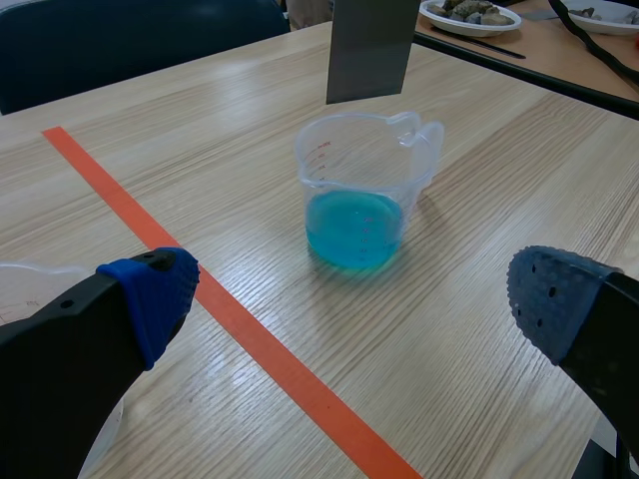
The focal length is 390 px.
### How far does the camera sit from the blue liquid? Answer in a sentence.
I'd say 27.0 centimetres.

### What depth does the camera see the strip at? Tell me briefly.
Depth: 21.2 centimetres.

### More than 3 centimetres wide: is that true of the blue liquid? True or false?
True.

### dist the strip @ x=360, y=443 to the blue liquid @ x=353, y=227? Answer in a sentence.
They're about 13.4 centimetres apart.

